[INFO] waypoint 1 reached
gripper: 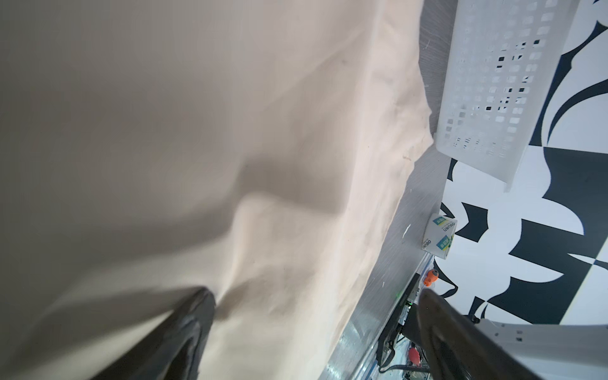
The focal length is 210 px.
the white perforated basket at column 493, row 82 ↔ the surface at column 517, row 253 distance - 0.507 m.
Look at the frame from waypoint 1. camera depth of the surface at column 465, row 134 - 0.288 m.
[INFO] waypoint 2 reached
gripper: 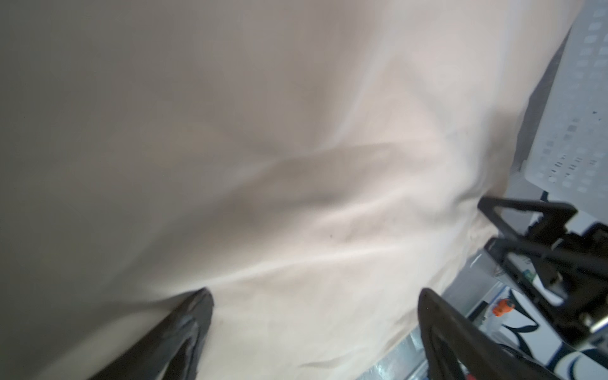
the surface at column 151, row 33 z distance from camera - 0.062 m.
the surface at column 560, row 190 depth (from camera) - 0.244 m.
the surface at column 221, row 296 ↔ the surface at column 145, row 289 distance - 0.032 m.
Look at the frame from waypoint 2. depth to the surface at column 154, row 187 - 0.073 m.
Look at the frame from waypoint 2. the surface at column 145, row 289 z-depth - 0.080 m.
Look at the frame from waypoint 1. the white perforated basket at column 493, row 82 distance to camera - 0.246 m.
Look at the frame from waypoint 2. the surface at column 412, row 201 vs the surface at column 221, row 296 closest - The surface at column 221, row 296.
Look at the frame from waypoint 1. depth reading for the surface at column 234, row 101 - 0.081 m.
